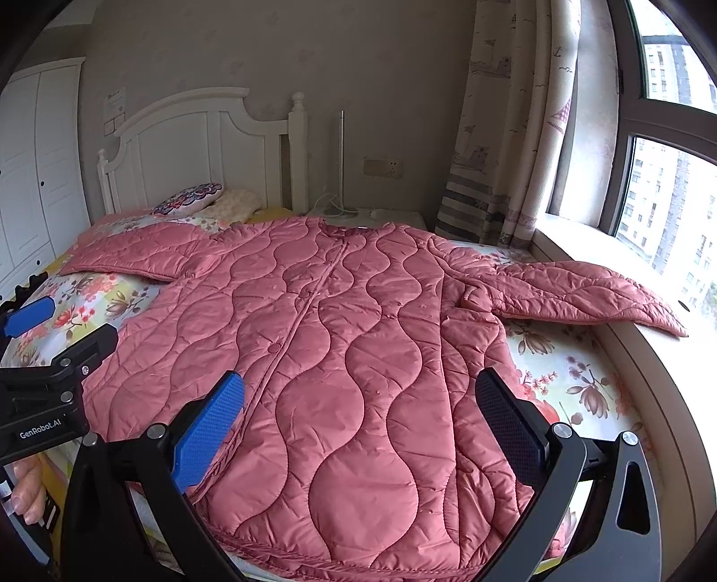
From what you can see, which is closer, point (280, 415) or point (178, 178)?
point (280, 415)

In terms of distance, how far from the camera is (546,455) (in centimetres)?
5.5

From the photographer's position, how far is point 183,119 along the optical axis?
3.335 feet

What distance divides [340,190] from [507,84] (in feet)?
2.762

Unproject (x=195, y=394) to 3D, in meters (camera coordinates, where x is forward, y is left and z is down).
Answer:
(0.225, 0.162, 0.097)

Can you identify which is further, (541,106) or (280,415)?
(541,106)

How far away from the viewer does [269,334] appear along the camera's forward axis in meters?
0.298

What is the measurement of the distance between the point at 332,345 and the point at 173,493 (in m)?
0.248

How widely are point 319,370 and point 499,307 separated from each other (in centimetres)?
24.8

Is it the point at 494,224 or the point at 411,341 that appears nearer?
the point at 411,341

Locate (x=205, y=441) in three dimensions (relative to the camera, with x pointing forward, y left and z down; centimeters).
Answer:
(7.2, 5.1, 4.8)

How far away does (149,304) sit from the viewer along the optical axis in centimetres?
37.3

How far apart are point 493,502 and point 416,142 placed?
1.285 m

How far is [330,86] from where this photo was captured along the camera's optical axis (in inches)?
38.13

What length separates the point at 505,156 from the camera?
64.0 cm

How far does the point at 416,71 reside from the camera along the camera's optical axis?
0.895 m

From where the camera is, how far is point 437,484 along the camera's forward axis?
0.164 metres
